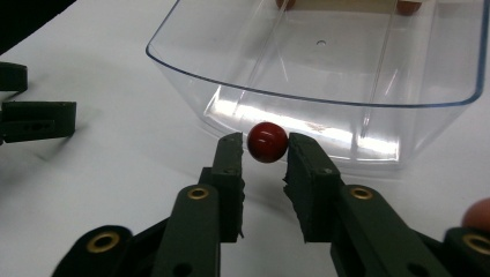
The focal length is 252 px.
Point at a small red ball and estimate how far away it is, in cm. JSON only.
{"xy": [267, 142], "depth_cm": 8.9}
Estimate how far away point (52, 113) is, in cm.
16.1
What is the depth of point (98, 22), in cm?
27.5
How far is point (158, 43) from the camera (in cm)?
22.8
